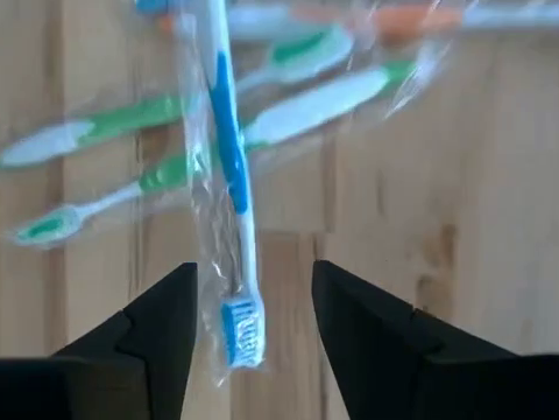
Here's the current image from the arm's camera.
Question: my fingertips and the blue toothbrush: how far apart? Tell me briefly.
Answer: 41 millimetres away.

